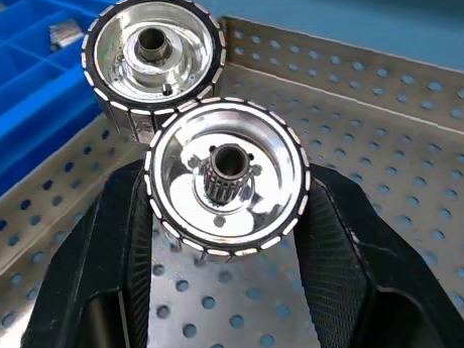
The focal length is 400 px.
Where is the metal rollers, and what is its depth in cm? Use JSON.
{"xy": [227, 176], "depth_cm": 7.6}
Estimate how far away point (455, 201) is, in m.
0.211
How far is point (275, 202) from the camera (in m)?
0.082
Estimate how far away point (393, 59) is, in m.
0.242
